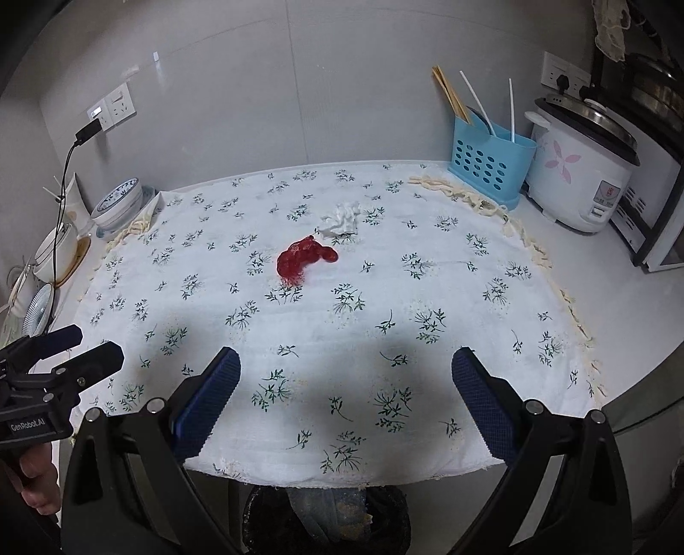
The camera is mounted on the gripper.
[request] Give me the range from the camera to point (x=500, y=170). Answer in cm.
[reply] 36.4 cm
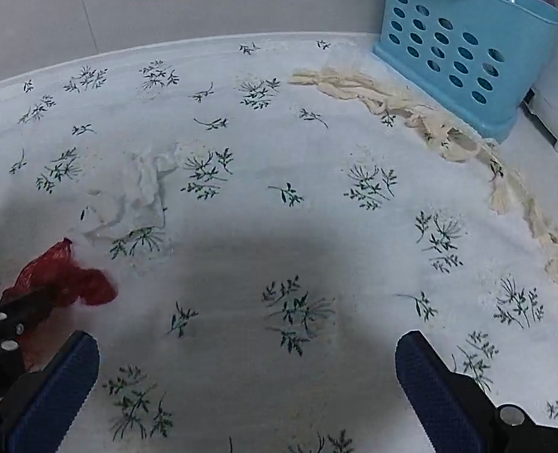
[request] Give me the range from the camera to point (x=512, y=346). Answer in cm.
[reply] 19.0 cm
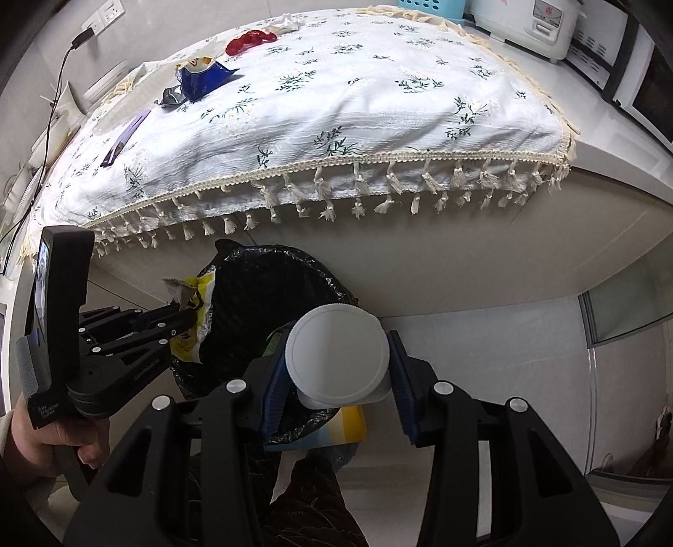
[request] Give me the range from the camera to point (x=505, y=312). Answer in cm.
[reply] 89.6 cm
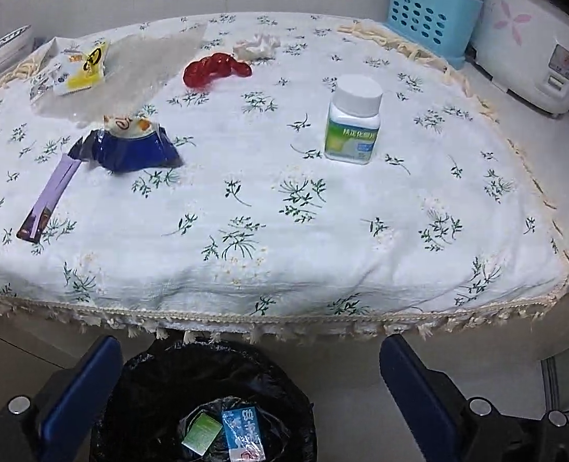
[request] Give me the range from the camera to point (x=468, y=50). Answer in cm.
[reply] 44.1 cm
